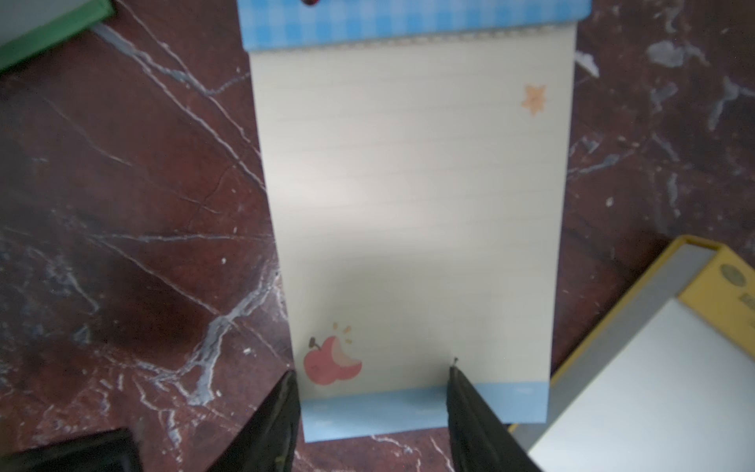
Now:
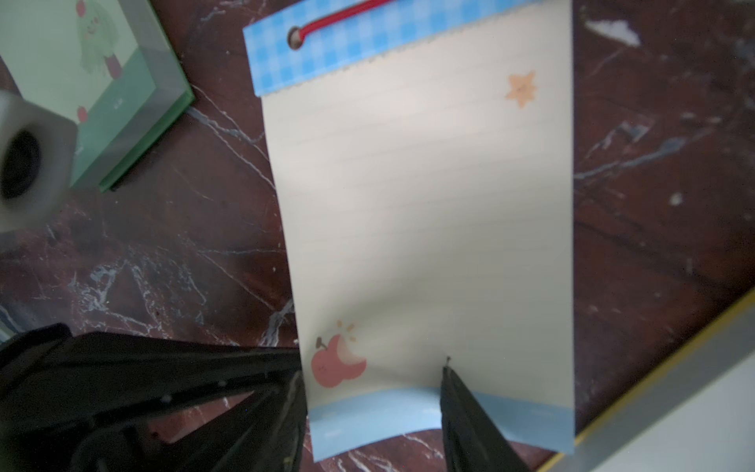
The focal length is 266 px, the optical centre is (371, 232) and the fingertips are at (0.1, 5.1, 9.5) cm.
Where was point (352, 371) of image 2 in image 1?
[347, 372]
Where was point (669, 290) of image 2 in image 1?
[599, 273]
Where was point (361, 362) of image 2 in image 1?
[356, 364]
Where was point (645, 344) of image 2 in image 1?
[581, 317]
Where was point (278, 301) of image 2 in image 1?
[226, 302]
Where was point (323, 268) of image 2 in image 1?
[316, 266]
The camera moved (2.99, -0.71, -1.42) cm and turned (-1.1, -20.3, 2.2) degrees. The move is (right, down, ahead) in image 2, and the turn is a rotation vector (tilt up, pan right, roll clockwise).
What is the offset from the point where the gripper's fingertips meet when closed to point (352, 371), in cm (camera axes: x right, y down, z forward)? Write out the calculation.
In image 1: (347, 372)
Lens distortion: small
With the camera's turn undone = (347, 372) rotated by (1.1, 20.3, -2.2) degrees = (448, 369)
Disparity in x = 448 - 352 = 96 px
Pixels from centre = 448 - 371 = 77 px
Depth = (focal length * move right - pixels from centre * move ahead) / disparity = (266 * 2.99 - 77 * (-1.42)) / 96 = (795.34 - (-109.34)) / 96 = 904.68 / 96 = 9.4 cm
Right of the camera ~ -0.7 cm
Down from the camera ~ 4.6 cm
Offset = (right, down, depth) - fingertips = (-0.7, 4.6, 9.4) - (0.1, 5.1, 9.5) = (-0.8, -0.5, -0.1) cm
Between the fingers? yes
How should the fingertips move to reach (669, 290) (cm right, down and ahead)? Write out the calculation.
In image 1: (599, 273)
Lens distortion: small
With the camera's turn undone = (599, 273) rotated by (1.1, 20.3, -2.2) degrees = (850, 273)
Disparity in x = 850 - 669 = 181 px
Pixels from centre = 850 - 371 = 479 px
Depth = (focal length * move right - pixels from centre * move ahead) / disparity = (266 * 2.99 - 479 * (-1.42)) / 181 = (795.34 - (-680.18)) / 181 = 1475.52 / 181 = 8.2 cm
Right of the camera = (x - centre x) * depth / focal length = (669 - 371) * 8.2 / 266 = 9.2 cm
Down from the camera = (y - centre y) * depth / focal length = (290 - 232) * 8.2 / 266 = 1.8 cm
Offset = (right, down, depth) - fingertips = (9.2, 1.8, 8.2) - (0.1, 5.1, 9.5) = (9.1, -3.3, -1.3) cm
Between the fingers? no
